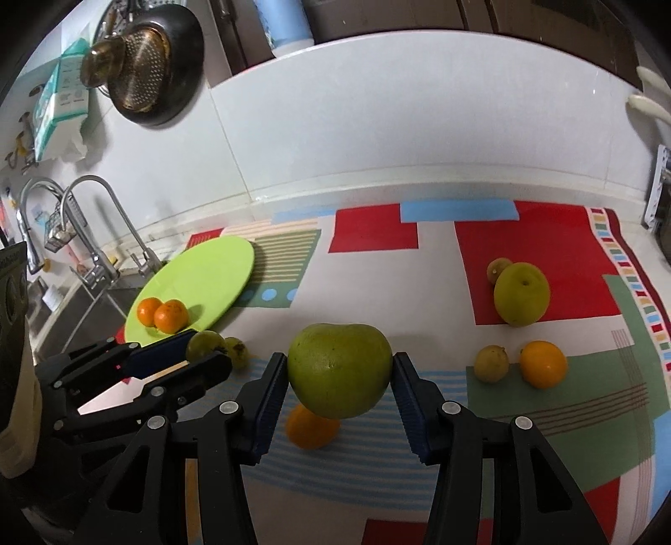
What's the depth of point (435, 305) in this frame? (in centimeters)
Close to 21.6 centimeters.
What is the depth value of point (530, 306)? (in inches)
The depth is 5.9 inches.
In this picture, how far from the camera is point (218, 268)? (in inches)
That's 13.0 inches.
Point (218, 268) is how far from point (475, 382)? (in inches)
My estimate is 13.0 inches.
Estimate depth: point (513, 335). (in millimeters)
Around 173 millimeters.
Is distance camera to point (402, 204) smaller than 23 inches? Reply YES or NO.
YES
